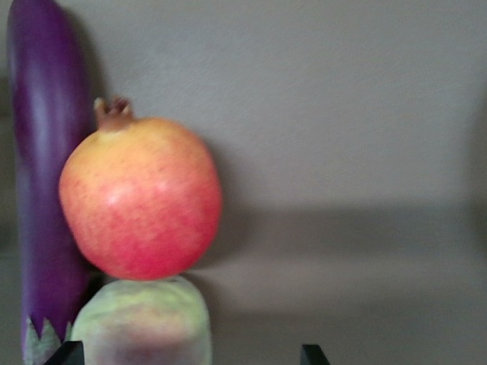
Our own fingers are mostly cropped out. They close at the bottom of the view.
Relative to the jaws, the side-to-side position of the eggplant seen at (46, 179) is 79 mm to the left.
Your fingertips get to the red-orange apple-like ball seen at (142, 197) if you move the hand 20 mm to the left, 69 mm up and 6 mm back.
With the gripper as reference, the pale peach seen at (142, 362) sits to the left.
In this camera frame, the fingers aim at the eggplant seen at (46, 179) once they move up.
